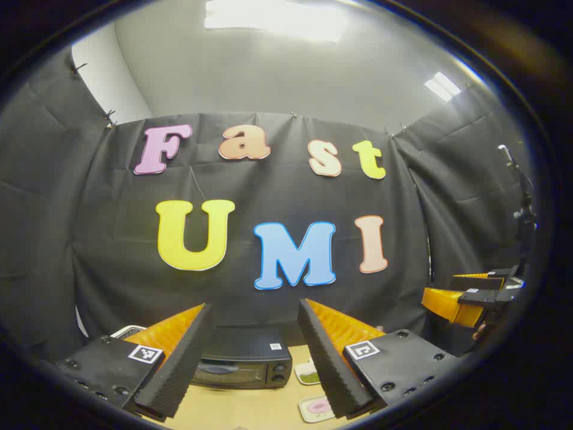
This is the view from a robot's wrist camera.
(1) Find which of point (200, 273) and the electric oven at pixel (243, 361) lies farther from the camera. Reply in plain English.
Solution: Looks like point (200, 273).
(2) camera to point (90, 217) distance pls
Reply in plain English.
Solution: I'd estimate 0.535 m.
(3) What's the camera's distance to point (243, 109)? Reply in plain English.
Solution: Approximately 2.183 m.
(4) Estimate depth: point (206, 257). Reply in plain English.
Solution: Maybe 0.686 m.
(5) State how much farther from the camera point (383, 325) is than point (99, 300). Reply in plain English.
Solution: 0.320 m farther.
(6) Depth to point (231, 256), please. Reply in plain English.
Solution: Close to 0.721 m.
